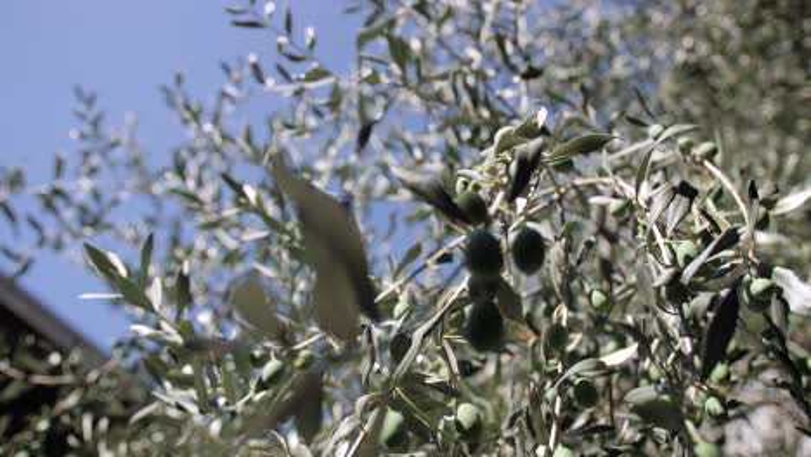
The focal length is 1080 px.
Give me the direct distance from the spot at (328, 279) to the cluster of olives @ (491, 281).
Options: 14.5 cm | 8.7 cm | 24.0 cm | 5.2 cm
8.7 cm
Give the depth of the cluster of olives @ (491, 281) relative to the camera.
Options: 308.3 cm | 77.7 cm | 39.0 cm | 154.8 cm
39.0 cm
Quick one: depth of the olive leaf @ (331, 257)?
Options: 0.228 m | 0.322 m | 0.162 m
0.322 m
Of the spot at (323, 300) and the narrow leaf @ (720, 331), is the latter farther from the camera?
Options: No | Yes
Yes
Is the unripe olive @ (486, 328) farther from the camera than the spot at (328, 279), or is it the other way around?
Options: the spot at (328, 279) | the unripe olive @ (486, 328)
the unripe olive @ (486, 328)
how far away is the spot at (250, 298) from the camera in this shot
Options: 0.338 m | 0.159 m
0.338 m
